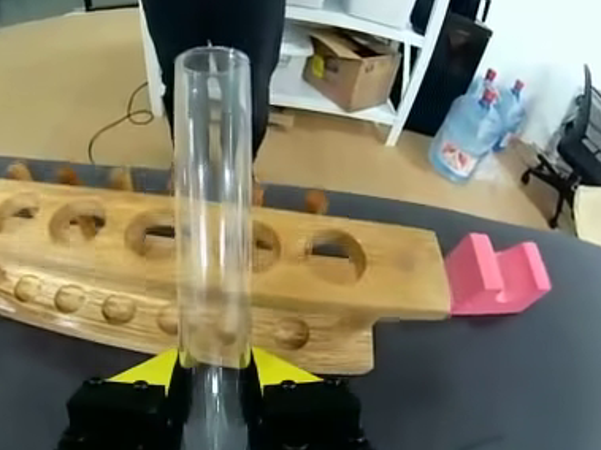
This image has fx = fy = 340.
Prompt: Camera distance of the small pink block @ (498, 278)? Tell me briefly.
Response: The z-distance from the camera to the small pink block @ (498, 278) is 7.4in.

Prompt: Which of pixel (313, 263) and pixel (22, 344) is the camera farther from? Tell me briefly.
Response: Of pixel (313, 263) and pixel (22, 344), the one farther from the camera is pixel (22, 344).

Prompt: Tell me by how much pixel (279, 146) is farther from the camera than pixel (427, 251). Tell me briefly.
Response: The range offset of pixel (279, 146) beyond pixel (427, 251) is 50.8in.

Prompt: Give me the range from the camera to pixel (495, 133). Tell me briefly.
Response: In camera coordinates, pixel (495, 133) has a depth of 51.7in.

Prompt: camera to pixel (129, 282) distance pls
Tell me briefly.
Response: Pixel (129, 282) appears at a camera distance of 3.6in.

